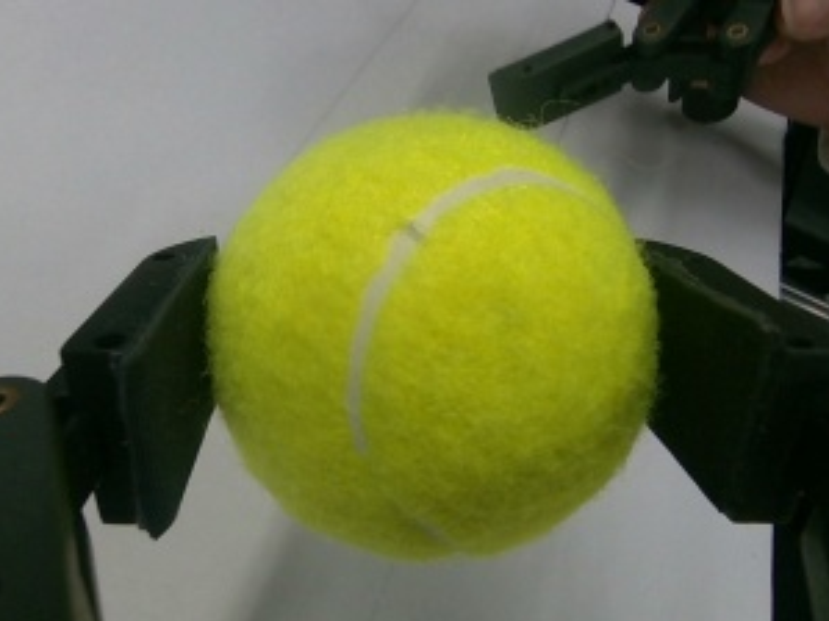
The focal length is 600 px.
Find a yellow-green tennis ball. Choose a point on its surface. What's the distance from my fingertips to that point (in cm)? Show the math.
Where the fingertips would meet: pixel (408, 306), depth: about 10.8 cm
Yellow-green tennis ball: pixel (433, 309), depth: about 7.7 cm
Forward = object depth - fingertip depth = 7.7 - 10.8 = -3.1 cm
Right of the fingertips: about 0.2 cm
Down from the fingertips: about 0.2 cm
Total distance = sqrt(forward^2 + right^2 + down^2) = sqrt((-3.1)^2 + 0.2^2 + 0.2^2) = 3.1 cm
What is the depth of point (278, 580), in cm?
15.4
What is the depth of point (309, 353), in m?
0.081
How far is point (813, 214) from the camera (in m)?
0.653
